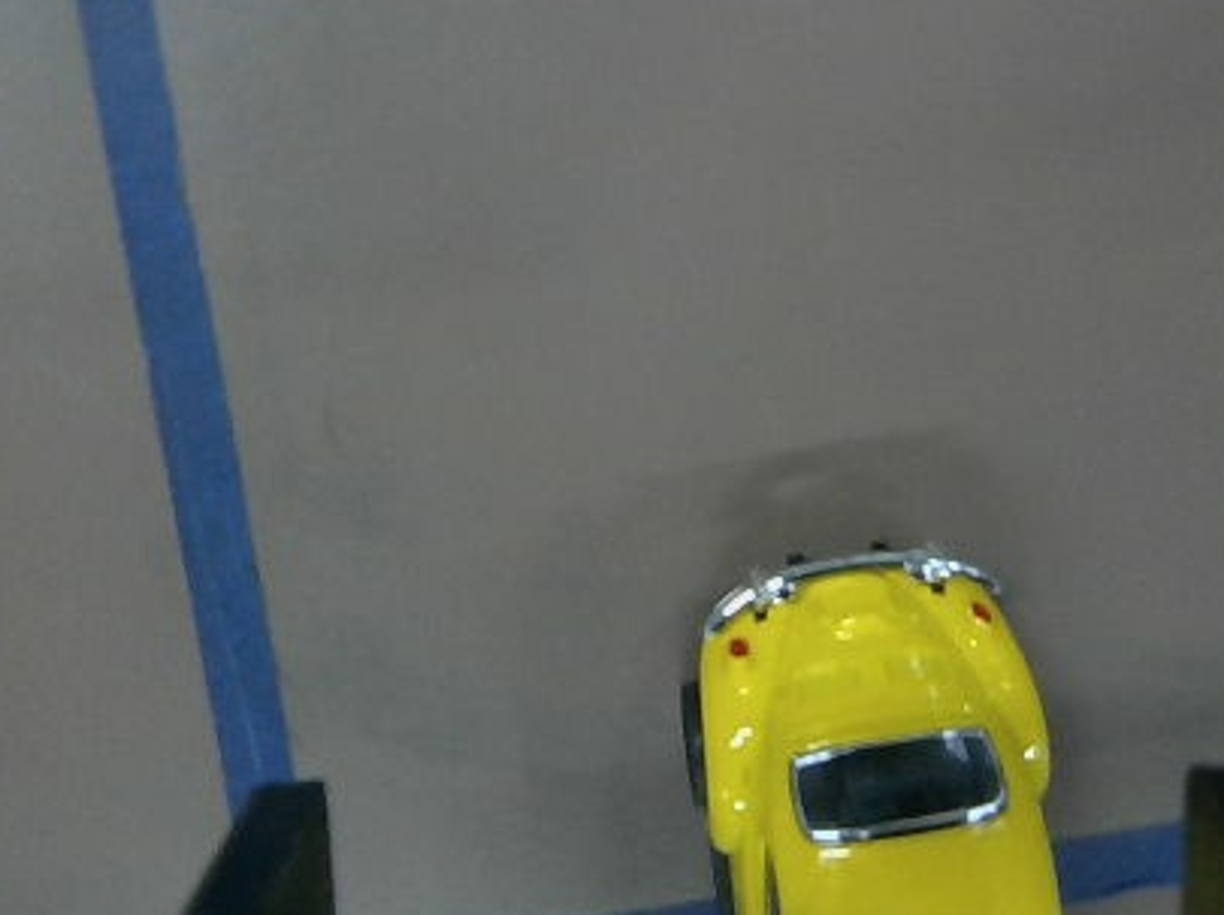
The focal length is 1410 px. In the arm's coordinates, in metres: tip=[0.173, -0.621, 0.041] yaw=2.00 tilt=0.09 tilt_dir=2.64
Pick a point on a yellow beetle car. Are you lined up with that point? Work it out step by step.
Yellow beetle car: pixel (862, 705)
Where the gripper would land: (719, 722)
Error right in the picture ~ 0.018 m
Error up in the picture ~ 0.003 m
Picture right, in the arm's axes = (cos(yaw), sin(yaw)) = (cos(2.00), sin(2.00)) = (-0.416, 0.909)
Picture up, in the arm's axes = (-sin(yaw), cos(yaw)) = (-0.909, -0.416)
Move = error right * picture right + error up * picture up = 0.018 * (-0.416, 0.909) + 0.003 * (-0.909, -0.416) = (-0.010, 0.015) m
New position = tip + move = (0.173, -0.621) + (-0.010, 0.015) = (0.163, -0.606) m
Length of the move = sqrt((-0.010)**2 + 0.015**2) = 0.018 m
Lined up (within 0.02 m)? 0.018 < 0.02, so yes
